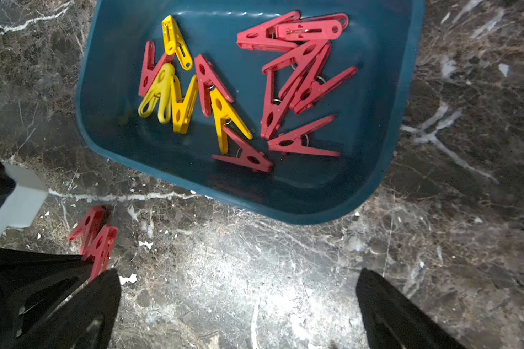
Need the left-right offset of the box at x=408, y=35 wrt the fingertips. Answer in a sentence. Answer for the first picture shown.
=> The horizontal offset in the image from the tool tip to the box at x=408, y=35 is 9.0 centimetres right.
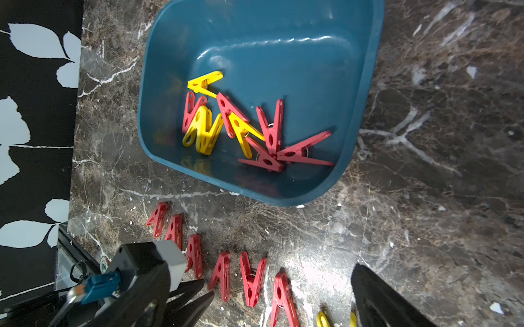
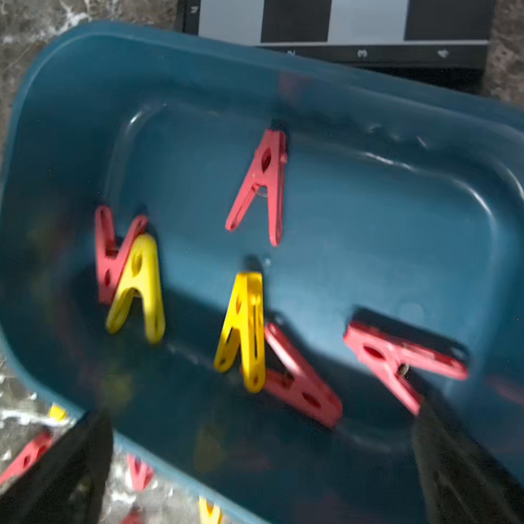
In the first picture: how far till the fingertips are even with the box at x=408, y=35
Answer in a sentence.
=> The approach depth from the fingertips to the box at x=408, y=35 is about 7.5 centimetres.
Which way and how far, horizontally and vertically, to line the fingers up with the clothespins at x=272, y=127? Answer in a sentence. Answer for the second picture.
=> Aiming the tool tip at the clothespins at x=272, y=127 without moving forward requires 1.3 centimetres right and 3.3 centimetres up.
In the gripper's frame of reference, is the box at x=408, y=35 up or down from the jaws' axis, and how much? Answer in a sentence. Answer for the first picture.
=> The up/down offset of the box at x=408, y=35 from the tool axis, in the gripper frame, is 7.9 centimetres up.
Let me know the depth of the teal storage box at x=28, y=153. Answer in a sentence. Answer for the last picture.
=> As far as I can tell, the teal storage box at x=28, y=153 is 17.8 centimetres from the camera.
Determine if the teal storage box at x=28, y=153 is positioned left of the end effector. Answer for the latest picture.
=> Yep.
